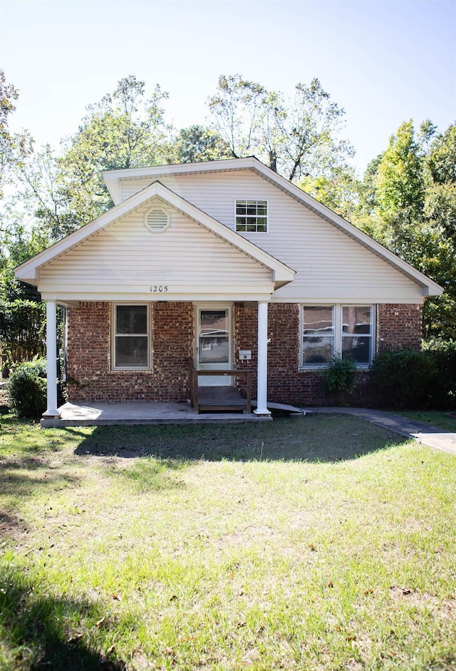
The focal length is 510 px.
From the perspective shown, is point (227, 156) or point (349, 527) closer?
point (349, 527)

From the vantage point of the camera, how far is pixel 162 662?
3.22 meters

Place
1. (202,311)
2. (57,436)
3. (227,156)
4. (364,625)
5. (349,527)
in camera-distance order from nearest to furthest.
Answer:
(364,625), (349,527), (57,436), (202,311), (227,156)

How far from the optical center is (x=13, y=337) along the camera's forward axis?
16.6m

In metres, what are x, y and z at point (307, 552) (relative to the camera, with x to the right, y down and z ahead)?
(0.73, 2.00, 4.66)

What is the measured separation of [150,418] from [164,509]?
5.38 m

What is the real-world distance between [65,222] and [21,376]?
24049 mm

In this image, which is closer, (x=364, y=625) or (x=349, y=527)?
(x=364, y=625)

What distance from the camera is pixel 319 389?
46.6 ft

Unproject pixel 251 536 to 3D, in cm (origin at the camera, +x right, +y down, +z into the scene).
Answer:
(24, 200, 503)

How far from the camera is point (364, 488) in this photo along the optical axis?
21.3ft

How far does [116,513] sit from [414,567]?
3.14 metres

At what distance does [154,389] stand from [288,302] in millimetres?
4381

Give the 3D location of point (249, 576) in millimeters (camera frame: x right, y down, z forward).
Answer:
(182, 2019, 4234)

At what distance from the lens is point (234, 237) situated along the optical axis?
10977mm

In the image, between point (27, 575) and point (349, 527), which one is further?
point (349, 527)

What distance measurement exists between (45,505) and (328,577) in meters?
3.38

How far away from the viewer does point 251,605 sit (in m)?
3.80

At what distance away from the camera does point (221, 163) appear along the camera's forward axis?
13.9 meters

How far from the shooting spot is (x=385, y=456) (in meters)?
8.20

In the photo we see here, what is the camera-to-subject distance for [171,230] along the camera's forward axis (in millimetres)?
11031

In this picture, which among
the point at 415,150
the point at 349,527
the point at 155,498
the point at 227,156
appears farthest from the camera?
the point at 227,156

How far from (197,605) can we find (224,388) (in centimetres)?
1000
